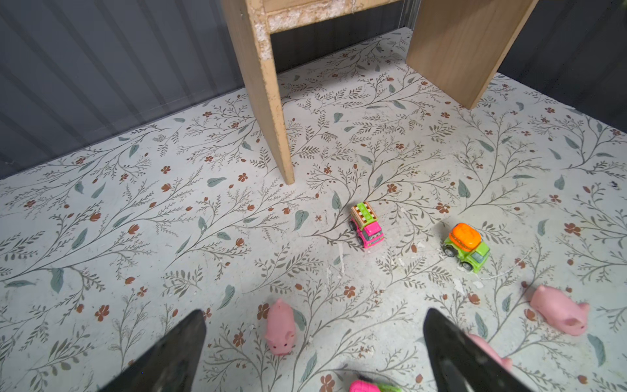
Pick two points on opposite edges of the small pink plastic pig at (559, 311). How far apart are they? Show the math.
Real size ≈ 3.3 cm
Edge pixels: (552, 326), (567, 296)
Size in the image = √((567 - 552)² + (326 - 296)²) = 34 px
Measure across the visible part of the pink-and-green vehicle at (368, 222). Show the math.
Real size ≈ 3.2 cm
Edge pixels: (355, 230), (377, 218)
Size in the image = √((377 - 355)² + (230 - 218)²) = 25 px
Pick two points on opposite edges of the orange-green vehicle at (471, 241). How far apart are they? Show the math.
Real size ≈ 3.8 cm
Edge pixels: (459, 259), (478, 232)
Size in the image = √((478 - 459)² + (259 - 232)²) = 33 px
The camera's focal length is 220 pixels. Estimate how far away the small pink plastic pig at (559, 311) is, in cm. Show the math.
Depth = focal length × real size / size in the image = 220 × 3.3 / 34 = 21.4 cm
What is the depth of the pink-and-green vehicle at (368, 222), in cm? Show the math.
Depth = focal length × real size / size in the image = 220 × 3.2 / 25 = 28.2 cm
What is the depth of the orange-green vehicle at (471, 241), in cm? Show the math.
Depth = focal length × real size / size in the image = 220 × 3.8 / 33 = 25.3 cm
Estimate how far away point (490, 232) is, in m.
0.30
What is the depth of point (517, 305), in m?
0.25
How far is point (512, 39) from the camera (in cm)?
34.3
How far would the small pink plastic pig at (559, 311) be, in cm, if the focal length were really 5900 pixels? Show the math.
Depth = focal length × real size / size in the image = 5900 × 3.3 / 34 = 572.6 cm
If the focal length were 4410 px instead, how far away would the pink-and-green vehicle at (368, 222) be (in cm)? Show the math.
Depth = focal length × real size / size in the image = 4410 × 3.2 / 25 = 564.5 cm
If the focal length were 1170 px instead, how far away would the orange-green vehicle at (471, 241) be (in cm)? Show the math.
Depth = focal length × real size / size in the image = 1170 × 3.8 / 33 = 134.7 cm
